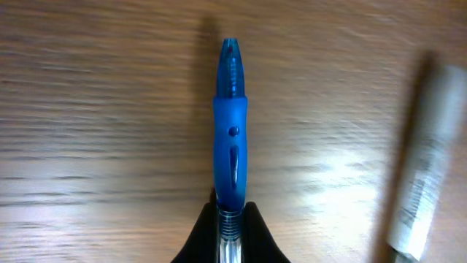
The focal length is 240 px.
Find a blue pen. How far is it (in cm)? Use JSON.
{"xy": [231, 139], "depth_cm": 7.7}
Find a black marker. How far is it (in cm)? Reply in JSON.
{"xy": [422, 175], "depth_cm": 10.6}
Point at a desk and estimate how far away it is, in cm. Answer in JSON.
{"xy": [95, 131], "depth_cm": 8.1}
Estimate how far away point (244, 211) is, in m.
0.08
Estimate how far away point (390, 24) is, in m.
0.08
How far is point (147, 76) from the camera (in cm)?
7.7
